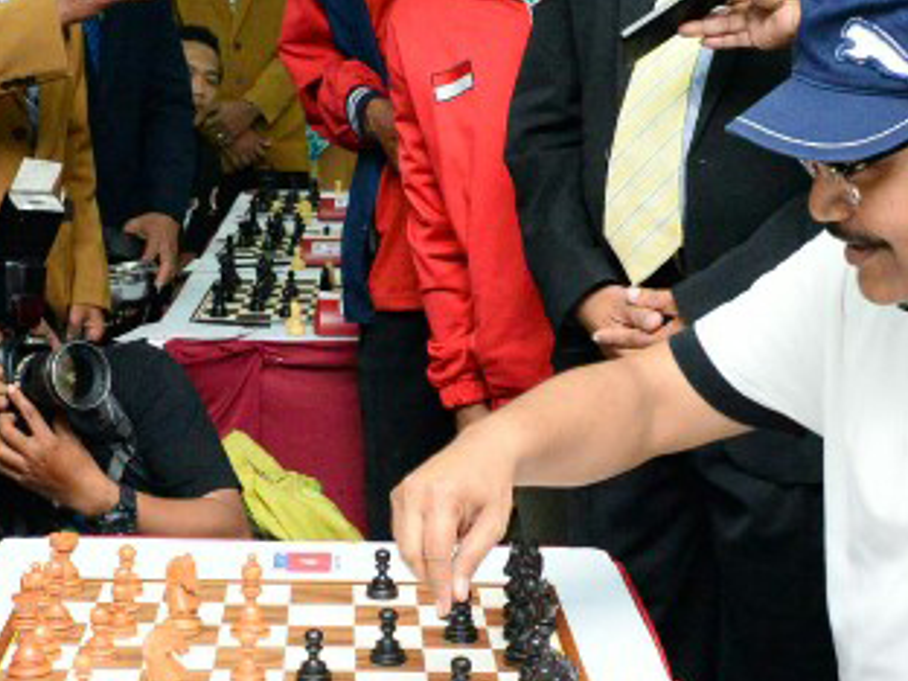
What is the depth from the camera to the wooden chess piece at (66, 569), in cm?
214.5
